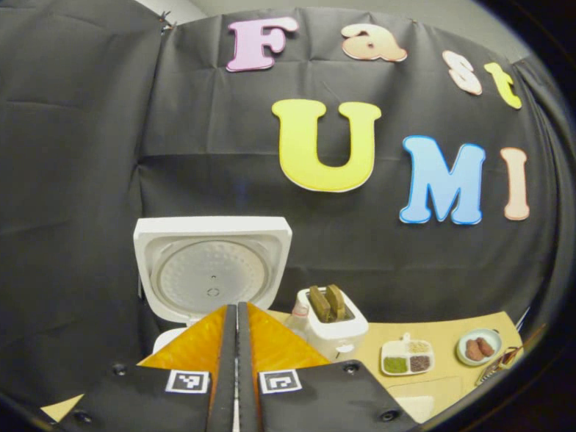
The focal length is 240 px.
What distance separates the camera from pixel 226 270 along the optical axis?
398 millimetres

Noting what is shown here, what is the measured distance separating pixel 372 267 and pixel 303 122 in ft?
1.981

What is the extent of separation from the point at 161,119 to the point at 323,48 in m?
0.729

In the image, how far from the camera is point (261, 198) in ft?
2.532

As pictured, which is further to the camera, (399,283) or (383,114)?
(399,283)

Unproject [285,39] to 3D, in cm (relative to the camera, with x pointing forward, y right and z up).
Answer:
(69.2, 4.1, 79.7)

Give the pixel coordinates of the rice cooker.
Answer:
(213, 269)

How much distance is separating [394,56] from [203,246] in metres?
0.968

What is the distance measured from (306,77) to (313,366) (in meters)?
0.885

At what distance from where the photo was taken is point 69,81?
0.369 m

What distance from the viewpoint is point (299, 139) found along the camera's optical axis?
2.362 feet

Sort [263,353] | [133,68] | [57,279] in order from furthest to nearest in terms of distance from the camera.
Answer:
[133,68], [57,279], [263,353]

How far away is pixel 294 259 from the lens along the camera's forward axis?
80.7cm

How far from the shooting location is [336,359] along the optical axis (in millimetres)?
443

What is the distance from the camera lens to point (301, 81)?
70.7cm

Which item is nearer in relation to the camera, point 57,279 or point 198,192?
point 57,279

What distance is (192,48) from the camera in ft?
2.432

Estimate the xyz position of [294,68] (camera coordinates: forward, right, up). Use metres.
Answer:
(0.704, 0.058, 0.605)
